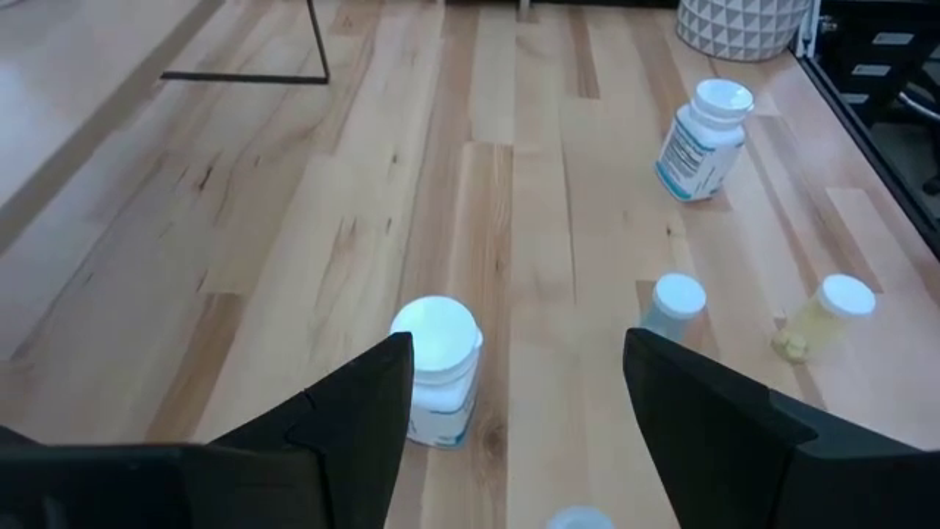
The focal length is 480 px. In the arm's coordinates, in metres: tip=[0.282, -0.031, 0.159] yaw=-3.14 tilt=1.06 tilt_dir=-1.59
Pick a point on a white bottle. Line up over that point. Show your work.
White bottle: at (436, 369)
Where the gripper would land: (482, 528)
Offset right in the picture ≈ -0.023 m
Offset up in the picture ≈ 0.043 m
Picture right, in the arm's axes = (cos(yaw), sin(yaw)) = (cos(-3.14), sin(-3.14)) = (-1.000, -0.002)
Picture up, in the arm's axes = (-sin(yaw), cos(yaw)) = (0.002, -1.000)
Move = offset right × picture right + offset up × picture up = -0.023 × (-1.000, -0.002) + 0.043 × (0.002, -1.000) = (0.023, -0.043) m
New position = tip + move = (0.282, -0.031) + (0.023, -0.043) = (0.305, -0.074) m
Distance to move = √(0.023² + (-0.043)²) = 0.049 m
Lined up before moving (within 0.02 m)? 0.049 ≥ 0.02, so no
